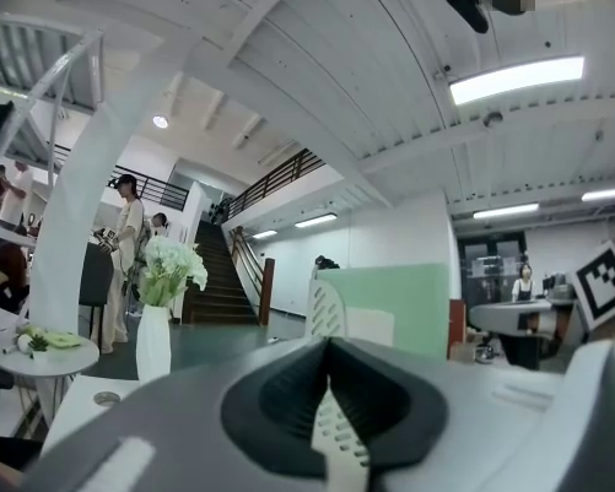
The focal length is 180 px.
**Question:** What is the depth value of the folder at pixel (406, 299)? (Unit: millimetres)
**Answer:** Maybe 205 mm.

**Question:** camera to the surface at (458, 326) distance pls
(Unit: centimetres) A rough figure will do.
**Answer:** 189 cm or so.

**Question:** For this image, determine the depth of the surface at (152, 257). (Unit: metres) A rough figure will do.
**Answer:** 0.28 m from the camera.

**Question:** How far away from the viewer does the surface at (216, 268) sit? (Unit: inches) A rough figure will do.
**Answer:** Close to 158 in.

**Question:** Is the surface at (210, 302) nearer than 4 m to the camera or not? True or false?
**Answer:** True.

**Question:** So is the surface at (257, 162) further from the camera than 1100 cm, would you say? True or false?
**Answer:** False.

